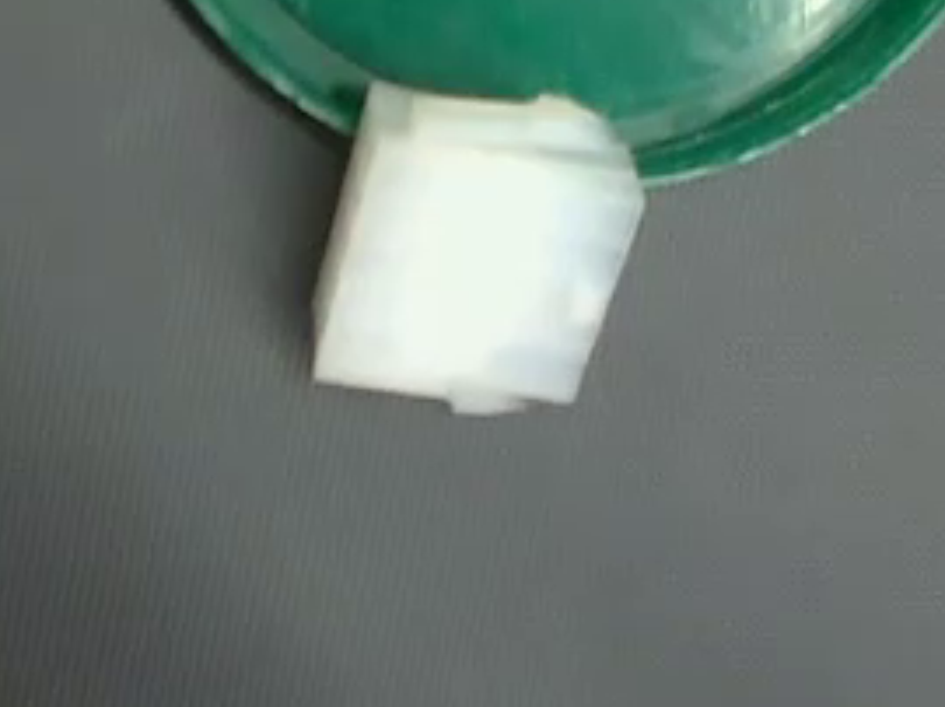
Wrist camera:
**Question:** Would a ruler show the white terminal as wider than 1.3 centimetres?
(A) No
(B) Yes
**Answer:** B

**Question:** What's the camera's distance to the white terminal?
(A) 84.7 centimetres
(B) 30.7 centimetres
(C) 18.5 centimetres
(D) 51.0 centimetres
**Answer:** C

